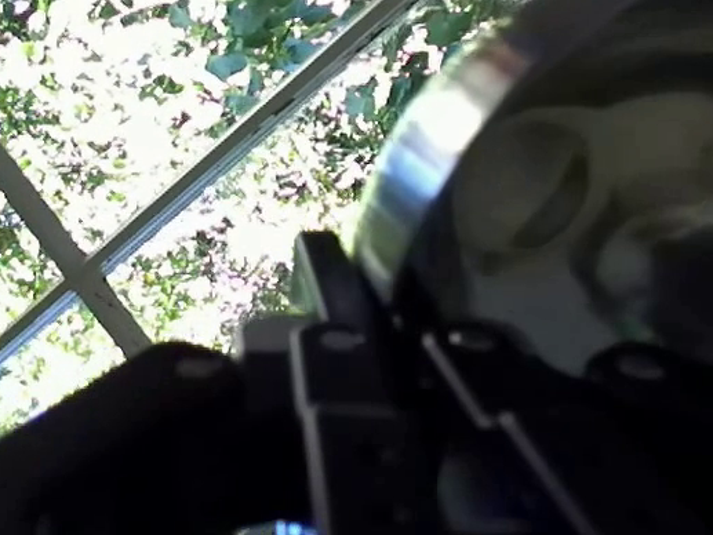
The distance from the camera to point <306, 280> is fifteen centimetres.
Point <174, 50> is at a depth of seventy-six centimetres.
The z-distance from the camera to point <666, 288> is twenty centimetres.
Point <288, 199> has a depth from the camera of seventy-seven centimetres.
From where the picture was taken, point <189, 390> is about eleven centimetres away.
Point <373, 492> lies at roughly ten centimetres from the camera.
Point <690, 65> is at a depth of eighteen centimetres.
